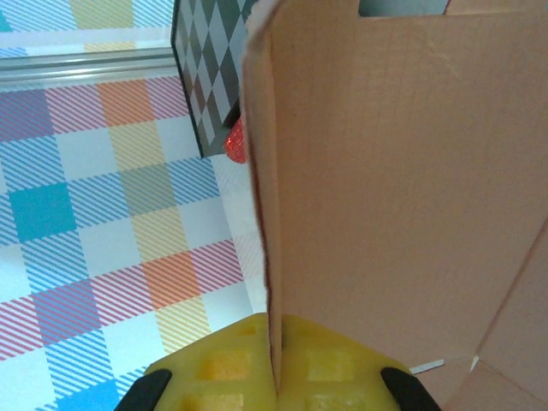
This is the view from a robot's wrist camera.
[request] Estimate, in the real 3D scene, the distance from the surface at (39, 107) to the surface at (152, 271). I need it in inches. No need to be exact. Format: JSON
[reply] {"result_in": 14}
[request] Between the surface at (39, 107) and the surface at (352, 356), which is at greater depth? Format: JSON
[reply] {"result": "surface at (39, 107)"}
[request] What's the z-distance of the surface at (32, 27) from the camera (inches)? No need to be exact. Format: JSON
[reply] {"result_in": 20}
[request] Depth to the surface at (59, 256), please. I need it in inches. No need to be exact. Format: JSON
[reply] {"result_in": 22}
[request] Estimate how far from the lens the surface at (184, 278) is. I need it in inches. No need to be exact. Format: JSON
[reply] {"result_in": 25}
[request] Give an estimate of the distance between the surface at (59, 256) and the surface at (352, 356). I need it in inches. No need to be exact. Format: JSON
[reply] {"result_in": 25}
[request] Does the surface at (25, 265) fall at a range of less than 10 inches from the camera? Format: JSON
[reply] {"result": false}
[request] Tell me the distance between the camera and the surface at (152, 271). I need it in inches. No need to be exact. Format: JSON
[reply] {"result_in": 24}
